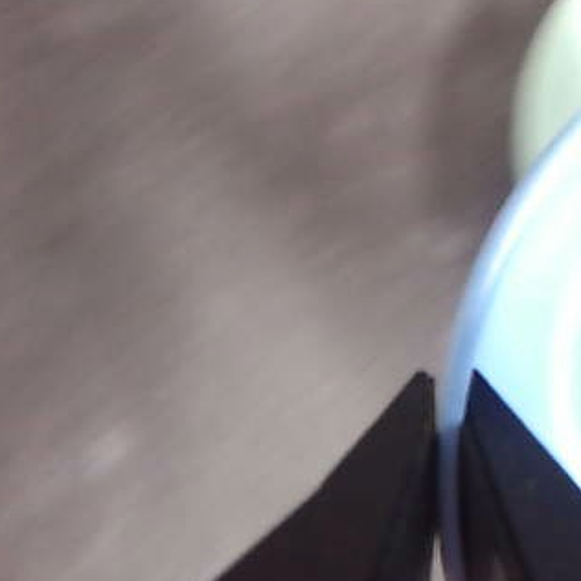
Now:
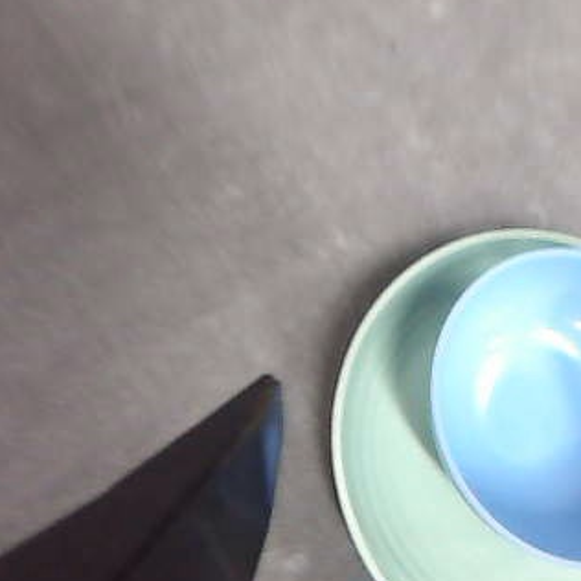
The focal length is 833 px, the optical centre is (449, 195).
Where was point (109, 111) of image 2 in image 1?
out of view
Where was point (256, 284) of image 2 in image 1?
out of view
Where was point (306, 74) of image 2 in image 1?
out of view
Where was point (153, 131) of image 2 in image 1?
out of view
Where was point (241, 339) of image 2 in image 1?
out of view
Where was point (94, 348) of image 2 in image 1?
out of view
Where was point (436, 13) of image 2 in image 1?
out of view
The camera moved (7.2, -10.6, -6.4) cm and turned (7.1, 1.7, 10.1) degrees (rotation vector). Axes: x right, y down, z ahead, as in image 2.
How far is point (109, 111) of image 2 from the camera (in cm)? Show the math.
In image 1: out of view, so can't triangulate
Depth by eye ≈ 42.0 cm
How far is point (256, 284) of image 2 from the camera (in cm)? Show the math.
In image 1: out of view, so can't triangulate
Depth by eye ≈ 40.4 cm
